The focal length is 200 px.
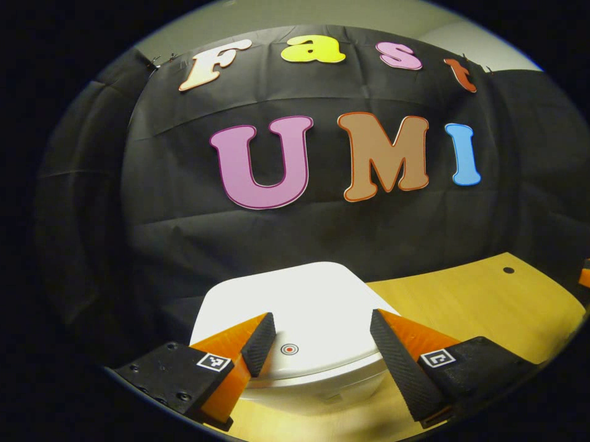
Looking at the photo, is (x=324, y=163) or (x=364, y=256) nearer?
(x=324, y=163)

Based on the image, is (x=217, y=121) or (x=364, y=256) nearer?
(x=217, y=121)

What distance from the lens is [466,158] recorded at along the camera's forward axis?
463mm

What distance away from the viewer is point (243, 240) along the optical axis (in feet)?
2.021

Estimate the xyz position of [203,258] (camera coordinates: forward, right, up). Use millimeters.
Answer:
(624, -327, -148)

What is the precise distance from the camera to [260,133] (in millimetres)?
522

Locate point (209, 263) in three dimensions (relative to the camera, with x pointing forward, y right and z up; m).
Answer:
(0.630, -0.308, -0.166)

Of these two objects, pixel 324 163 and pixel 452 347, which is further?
pixel 324 163

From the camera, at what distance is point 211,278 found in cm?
64.0

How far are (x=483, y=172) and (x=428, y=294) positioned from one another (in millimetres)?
579

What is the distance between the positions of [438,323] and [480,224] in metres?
0.537

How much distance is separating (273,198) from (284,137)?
20.8 cm

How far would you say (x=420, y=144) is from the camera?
0.485 meters

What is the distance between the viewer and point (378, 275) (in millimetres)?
664

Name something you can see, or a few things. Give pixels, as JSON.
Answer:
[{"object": "white garbage bin", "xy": [302, 300]}]

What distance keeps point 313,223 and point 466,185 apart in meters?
0.603

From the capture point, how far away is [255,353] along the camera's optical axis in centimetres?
9.4

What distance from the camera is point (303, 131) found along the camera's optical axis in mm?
505
